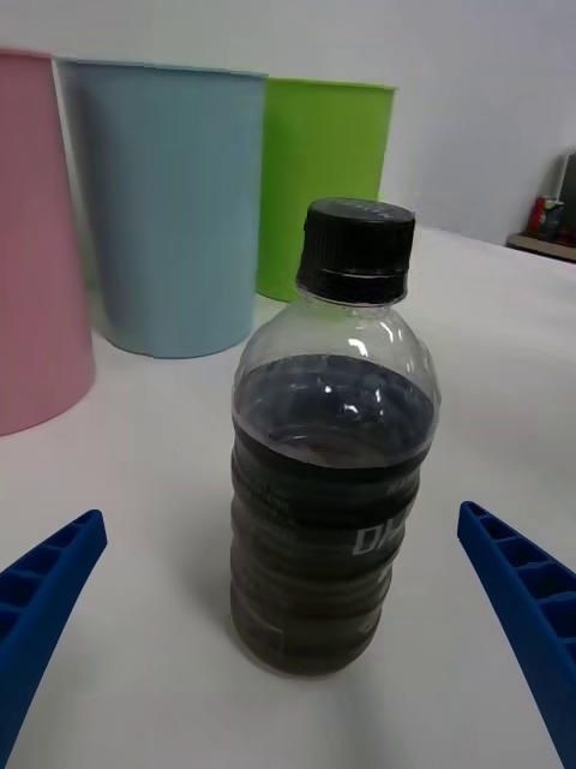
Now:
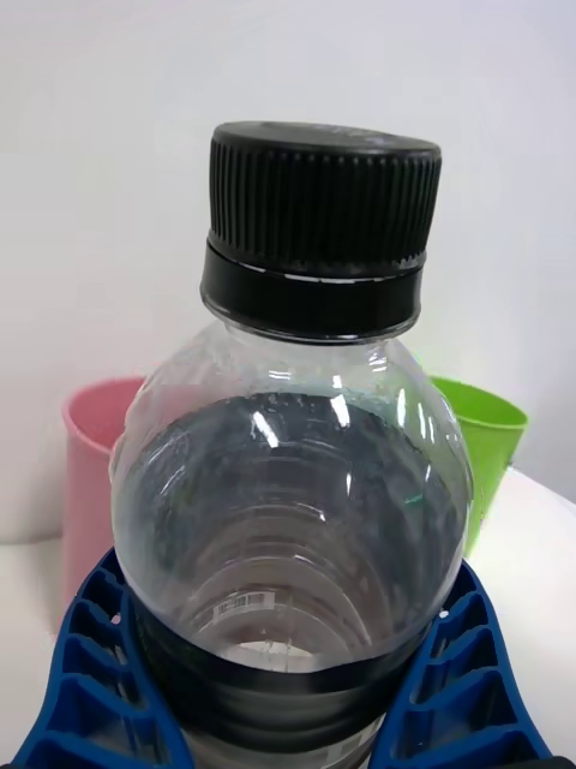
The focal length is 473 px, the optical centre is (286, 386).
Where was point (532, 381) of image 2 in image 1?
[414, 109]
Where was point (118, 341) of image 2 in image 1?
out of view
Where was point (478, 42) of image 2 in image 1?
out of view
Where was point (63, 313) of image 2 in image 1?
out of view
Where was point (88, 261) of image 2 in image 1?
out of view
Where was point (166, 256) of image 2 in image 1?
out of view
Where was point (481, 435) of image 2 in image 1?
[346, 101]
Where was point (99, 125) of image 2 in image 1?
out of view
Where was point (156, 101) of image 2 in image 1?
out of view
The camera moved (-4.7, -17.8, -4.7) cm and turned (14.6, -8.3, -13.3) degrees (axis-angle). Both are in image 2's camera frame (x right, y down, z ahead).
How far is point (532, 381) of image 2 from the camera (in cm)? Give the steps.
Match in image 1: (414, 109)
Lens distortion: small
With the camera's turn undone = (414, 109) rotated by (-14.6, 8.3, 13.3) degrees = (519, 282)
Disparity in y = 282 - 381 = -99 px
Pixels from centre = 282 - 386 = -104 px
Depth = (focal length × move down - pixels from centre × move ahead) / disparity = (473 × (-17.8) - (-104) × (-4.7)) / (-99) = (-8419.4 - 488.8) / (-99) = -8908.2 / (-99) = 90.0 cm
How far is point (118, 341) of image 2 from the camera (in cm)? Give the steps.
Match in image 1: out of view, so can't triangulate
Estimated depth ≈ 47.5 cm
